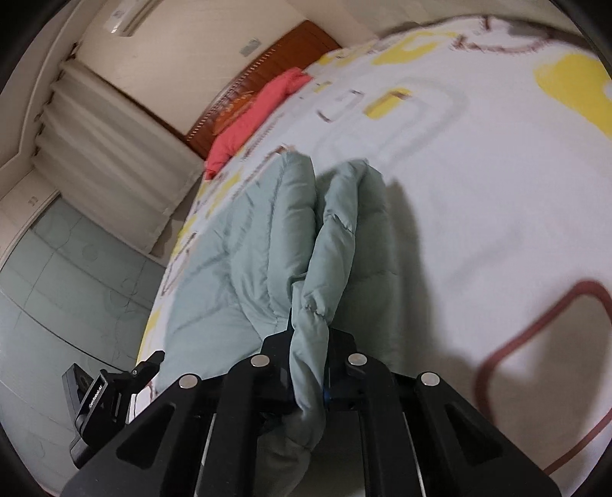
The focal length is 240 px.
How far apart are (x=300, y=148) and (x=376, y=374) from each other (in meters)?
0.469

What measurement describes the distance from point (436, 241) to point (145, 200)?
2.206 meters

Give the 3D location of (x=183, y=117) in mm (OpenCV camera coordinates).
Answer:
(-1003, -1109, 1445)

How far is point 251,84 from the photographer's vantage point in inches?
52.82

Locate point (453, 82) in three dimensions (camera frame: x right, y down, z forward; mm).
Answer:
(196, -239, 211)

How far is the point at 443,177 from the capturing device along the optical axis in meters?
0.171

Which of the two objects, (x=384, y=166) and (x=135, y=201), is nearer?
(x=384, y=166)

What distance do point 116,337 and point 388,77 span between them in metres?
2.498

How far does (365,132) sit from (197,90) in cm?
176.8

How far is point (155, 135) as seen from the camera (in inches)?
54.60

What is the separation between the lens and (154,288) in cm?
219.6

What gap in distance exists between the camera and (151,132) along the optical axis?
1.358m

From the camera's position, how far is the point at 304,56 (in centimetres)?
121.4

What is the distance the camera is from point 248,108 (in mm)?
1169

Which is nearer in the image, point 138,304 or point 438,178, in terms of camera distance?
point 438,178

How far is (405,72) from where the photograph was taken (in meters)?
0.316

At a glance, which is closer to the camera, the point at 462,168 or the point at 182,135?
the point at 462,168
